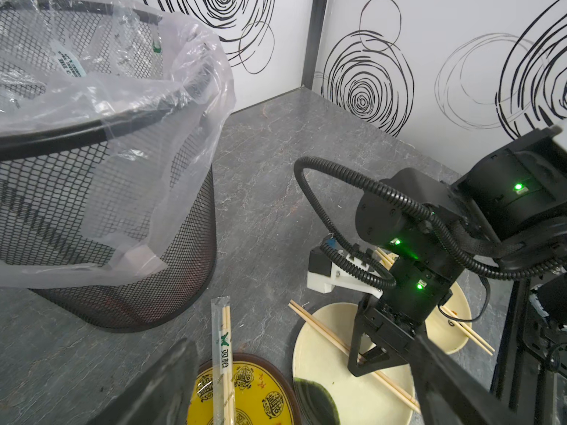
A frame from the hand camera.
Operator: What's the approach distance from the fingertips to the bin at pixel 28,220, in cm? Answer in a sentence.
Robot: The gripper's remaining advance to be level with the bin at pixel 28,220 is 5.7 cm.
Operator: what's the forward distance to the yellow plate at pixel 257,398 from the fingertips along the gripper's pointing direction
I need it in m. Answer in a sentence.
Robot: In the pointing direction, the distance still to close between the jaws and the yellow plate at pixel 257,398 is 0.095 m.
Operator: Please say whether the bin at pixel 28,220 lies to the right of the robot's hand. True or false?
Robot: false
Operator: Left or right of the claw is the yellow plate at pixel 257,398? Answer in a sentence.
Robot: The yellow plate at pixel 257,398 lies to the gripper's left.
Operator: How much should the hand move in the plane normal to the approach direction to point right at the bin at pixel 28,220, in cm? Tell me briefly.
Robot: Move 15.3 cm to the left and 2.0 cm up.
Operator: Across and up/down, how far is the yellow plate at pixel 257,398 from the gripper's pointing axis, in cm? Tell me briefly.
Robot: It's 5.1 cm to the left and 21.8 cm down.
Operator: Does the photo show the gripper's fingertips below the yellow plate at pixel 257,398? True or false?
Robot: False.
